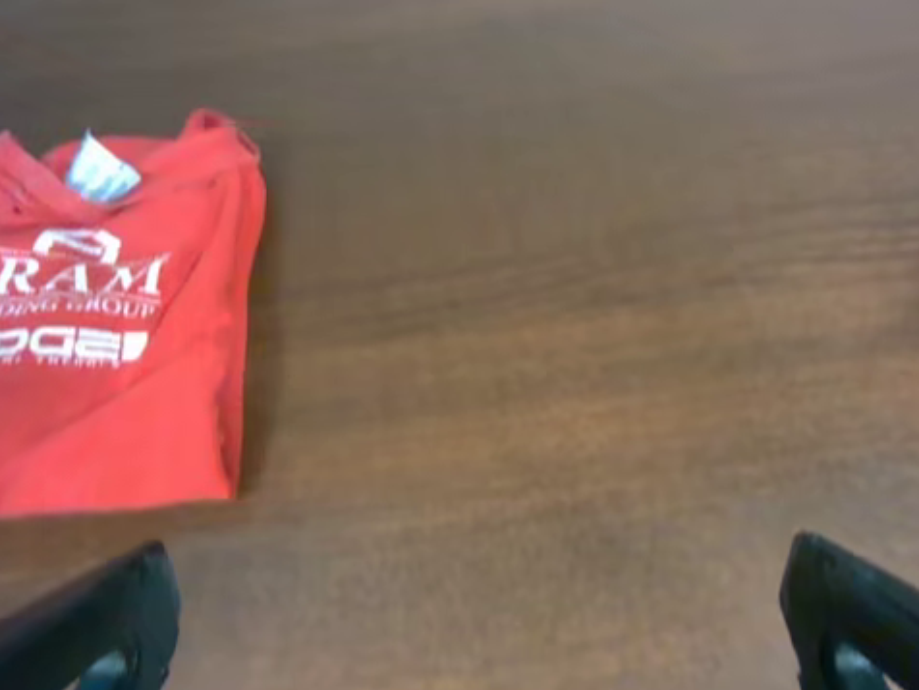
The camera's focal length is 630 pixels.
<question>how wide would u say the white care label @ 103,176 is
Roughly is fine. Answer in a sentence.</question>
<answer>From the image, the width of the white care label @ 103,176 is estimated at 3 cm.</answer>
